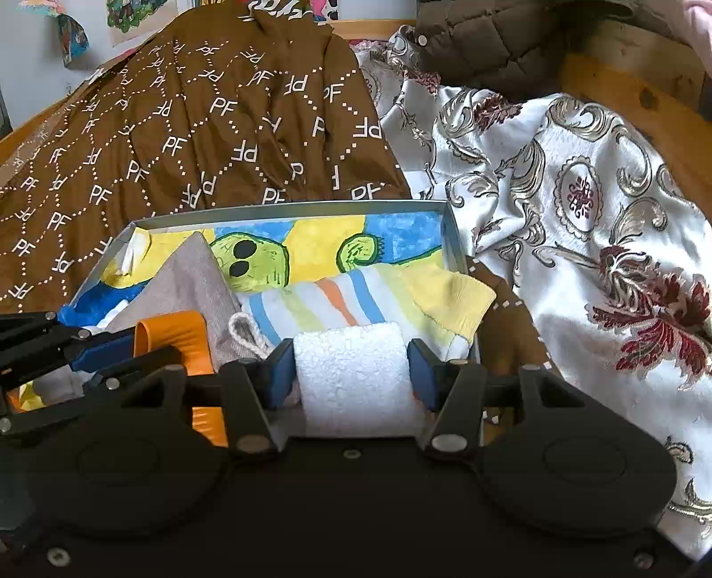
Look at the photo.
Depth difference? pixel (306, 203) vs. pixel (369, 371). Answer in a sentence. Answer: Depth difference is 132 millimetres.
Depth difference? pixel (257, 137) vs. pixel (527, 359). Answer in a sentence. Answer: Depth difference is 182 millimetres.
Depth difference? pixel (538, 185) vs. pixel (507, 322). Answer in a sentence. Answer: Depth difference is 91 millimetres.
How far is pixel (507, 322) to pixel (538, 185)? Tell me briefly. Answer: Somewhere around 154 millimetres.
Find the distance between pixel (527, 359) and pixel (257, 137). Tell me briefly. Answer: ~307 millimetres
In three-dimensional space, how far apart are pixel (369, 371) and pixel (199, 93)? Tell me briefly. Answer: Around 358 millimetres, point to point.
